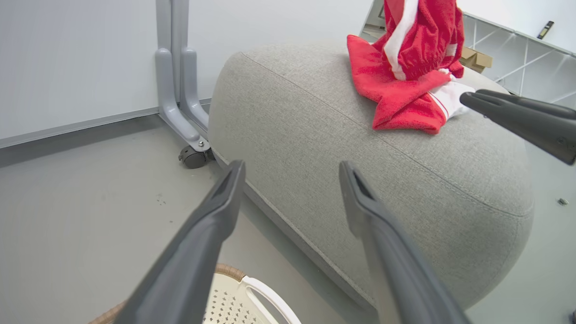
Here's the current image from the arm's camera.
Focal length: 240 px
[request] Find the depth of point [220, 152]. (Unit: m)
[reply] 0.494 m
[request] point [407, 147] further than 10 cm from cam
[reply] yes
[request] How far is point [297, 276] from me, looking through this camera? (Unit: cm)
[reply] 47.3 cm
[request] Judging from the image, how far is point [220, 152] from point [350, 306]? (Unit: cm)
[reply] 40.0 cm
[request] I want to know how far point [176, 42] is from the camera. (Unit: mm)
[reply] 574 mm
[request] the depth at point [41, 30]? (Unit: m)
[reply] 0.379 m
